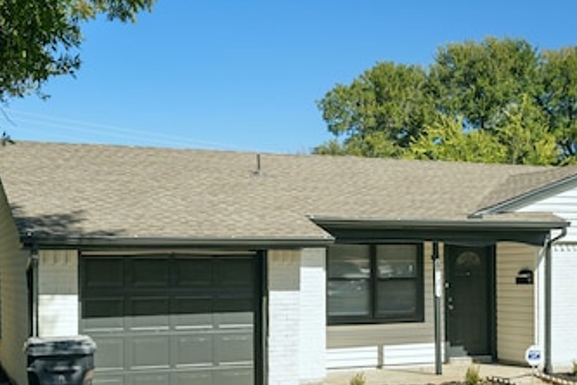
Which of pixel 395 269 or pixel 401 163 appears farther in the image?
pixel 401 163

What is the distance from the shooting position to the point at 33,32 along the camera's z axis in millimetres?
10473

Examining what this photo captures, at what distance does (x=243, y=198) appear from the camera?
14990 millimetres

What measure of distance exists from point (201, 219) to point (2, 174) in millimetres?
3700

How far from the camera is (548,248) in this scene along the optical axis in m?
16.0

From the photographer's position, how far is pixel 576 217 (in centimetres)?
1640

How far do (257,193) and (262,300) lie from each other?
3064mm

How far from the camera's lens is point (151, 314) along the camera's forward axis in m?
12.5

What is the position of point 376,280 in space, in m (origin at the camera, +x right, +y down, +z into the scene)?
(1.67, 1.65, 16.49)

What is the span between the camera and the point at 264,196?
15340mm

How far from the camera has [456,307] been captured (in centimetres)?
1704

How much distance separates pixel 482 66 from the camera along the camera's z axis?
5375 centimetres

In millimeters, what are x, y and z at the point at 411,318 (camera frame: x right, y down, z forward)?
(2363, 2410, 16653)

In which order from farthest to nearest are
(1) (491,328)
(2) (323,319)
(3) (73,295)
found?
(1) (491,328) → (2) (323,319) → (3) (73,295)

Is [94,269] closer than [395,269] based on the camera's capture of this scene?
Yes

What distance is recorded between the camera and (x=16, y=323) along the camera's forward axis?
46.1 ft

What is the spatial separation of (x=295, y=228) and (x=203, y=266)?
1.51 m

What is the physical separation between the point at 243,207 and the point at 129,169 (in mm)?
2994

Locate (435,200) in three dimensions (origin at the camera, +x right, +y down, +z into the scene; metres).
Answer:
(2.83, 0.15, 16.80)

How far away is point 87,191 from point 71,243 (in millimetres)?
2683

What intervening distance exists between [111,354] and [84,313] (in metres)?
0.69

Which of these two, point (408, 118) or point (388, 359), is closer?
point (388, 359)

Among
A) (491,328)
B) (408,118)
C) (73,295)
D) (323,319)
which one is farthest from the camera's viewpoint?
(408,118)
